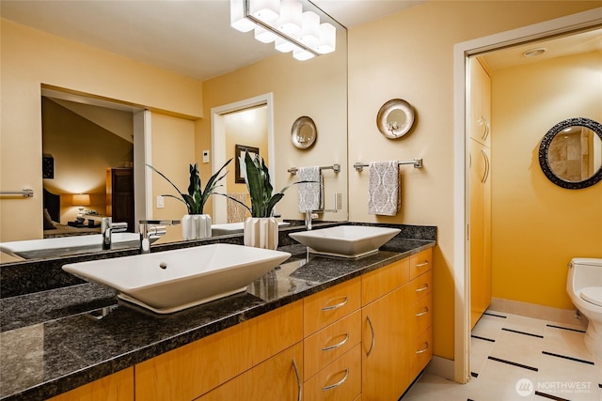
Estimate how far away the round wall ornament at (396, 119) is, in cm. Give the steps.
Edges: (396, 98), (396, 139)
True span ~ 27.4 cm
Span in the image = 139 - 98 = 41 px
Focal length ~ 340 px
Depth = focal length * true span / span in the image = 340 * 27.4 / 41 = 227.2 cm
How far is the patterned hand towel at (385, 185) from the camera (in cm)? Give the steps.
Edges: (384, 161), (383, 215)
True span ~ 36.2 cm
Span in the image = sqrt((384 - 383)**2 + (215 - 161)**2) = 54 px
Depth = focal length * true span / span in the image = 340 * 36.2 / 54 = 227.9 cm
